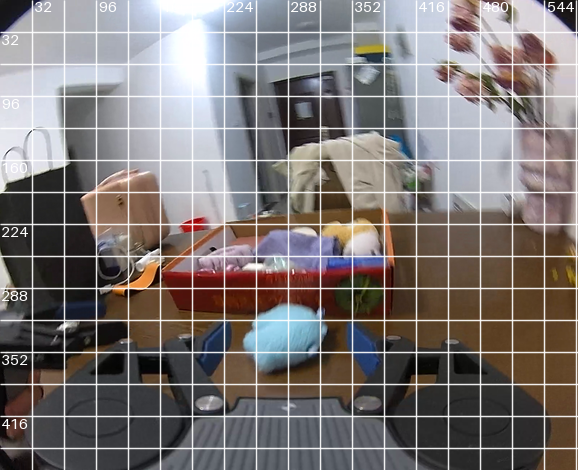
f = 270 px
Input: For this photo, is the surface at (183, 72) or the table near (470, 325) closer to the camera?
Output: The table near (470, 325)
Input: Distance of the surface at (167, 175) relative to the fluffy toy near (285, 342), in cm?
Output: ~326.4 centimetres
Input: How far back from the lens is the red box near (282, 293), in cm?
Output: ~32.6 centimetres
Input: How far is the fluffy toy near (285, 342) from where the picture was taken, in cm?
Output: ~26.0 centimetres
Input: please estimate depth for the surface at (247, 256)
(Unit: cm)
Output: ~42.4 centimetres
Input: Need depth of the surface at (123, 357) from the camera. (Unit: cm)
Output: ~7.6 centimetres
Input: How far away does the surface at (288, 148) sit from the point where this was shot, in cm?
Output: ~455.8 centimetres
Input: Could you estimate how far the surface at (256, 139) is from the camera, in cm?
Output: ~370.6 centimetres
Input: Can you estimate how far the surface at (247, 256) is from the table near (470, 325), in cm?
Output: ~33.5 centimetres
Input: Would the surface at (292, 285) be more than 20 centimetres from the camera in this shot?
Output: Yes
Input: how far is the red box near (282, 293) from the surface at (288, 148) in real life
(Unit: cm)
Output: ~471.5 centimetres
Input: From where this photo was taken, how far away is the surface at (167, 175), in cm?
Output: ~292.9 centimetres
